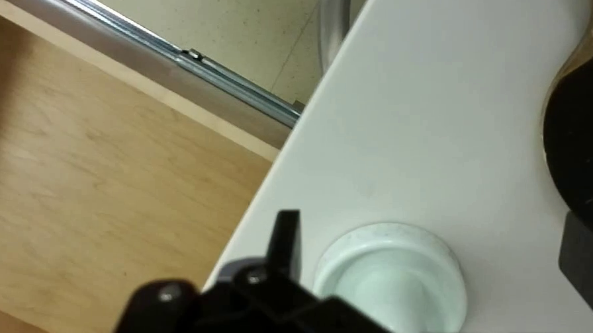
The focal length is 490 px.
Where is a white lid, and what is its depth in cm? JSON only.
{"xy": [395, 286], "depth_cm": 29.8}
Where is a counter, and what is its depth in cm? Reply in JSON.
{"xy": [455, 101], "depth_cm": 27.5}
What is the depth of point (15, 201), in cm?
50.5
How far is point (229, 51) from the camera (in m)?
1.148
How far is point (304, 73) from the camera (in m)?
1.159
